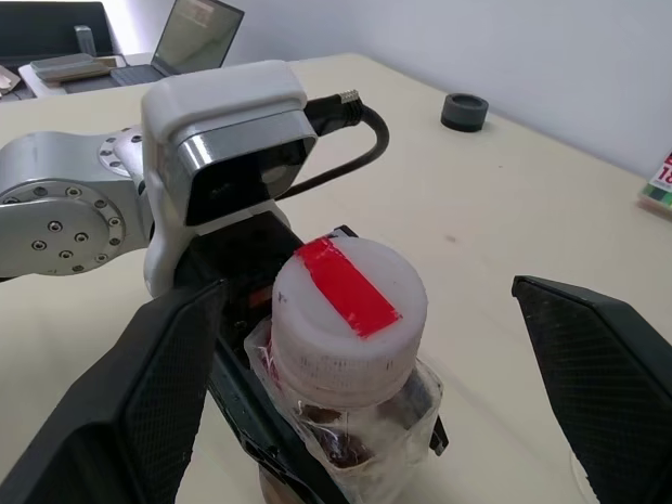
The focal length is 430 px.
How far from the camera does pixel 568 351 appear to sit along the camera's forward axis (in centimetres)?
8.3

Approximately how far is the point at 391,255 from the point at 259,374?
5.0cm

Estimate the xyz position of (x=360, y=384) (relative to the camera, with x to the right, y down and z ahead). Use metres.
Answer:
(0.005, 0.030, 0.096)

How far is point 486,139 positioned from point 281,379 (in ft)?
1.84

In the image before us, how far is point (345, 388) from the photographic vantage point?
0.10 metres

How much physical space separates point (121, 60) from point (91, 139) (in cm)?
109.5

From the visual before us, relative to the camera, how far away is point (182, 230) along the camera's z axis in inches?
5.84

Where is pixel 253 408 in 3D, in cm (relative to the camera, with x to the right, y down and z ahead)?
(-2.3, 4.4, 11.9)

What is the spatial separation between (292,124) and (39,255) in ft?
0.48

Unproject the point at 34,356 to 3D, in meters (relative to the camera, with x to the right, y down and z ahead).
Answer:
(-0.198, 0.068, 0.272)

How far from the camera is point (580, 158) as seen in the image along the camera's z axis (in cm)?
57.0

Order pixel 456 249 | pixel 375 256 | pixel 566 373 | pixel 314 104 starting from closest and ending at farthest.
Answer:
pixel 566 373, pixel 375 256, pixel 314 104, pixel 456 249

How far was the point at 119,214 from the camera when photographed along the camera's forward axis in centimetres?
19.9

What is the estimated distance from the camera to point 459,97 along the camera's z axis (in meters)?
0.62

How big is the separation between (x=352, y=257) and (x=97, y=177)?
5.61 inches

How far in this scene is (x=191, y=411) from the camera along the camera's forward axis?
0.08 metres

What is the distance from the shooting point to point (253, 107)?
0.12 meters

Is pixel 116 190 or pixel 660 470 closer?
pixel 660 470

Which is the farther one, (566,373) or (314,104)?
(314,104)

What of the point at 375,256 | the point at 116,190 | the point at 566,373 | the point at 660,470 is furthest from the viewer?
the point at 116,190

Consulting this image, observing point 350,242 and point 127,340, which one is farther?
point 350,242

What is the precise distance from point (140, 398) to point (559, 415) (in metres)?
0.08

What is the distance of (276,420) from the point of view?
0.380ft
